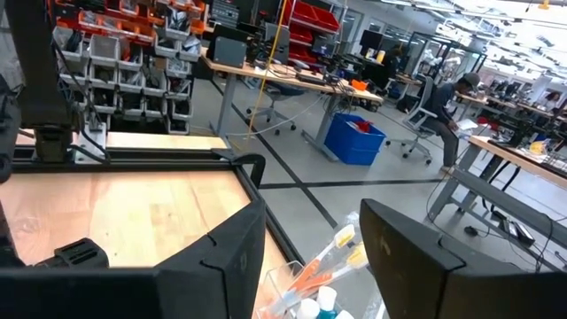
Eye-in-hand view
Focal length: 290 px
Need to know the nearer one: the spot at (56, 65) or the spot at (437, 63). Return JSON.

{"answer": "spot at (56, 65)"}

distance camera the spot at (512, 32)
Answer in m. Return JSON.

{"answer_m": 4.92}

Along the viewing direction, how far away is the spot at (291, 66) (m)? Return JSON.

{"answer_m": 2.95}

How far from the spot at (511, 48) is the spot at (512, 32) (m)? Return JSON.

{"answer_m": 0.27}

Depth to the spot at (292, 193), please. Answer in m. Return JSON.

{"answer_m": 2.33}

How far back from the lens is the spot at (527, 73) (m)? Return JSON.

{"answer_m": 4.84}

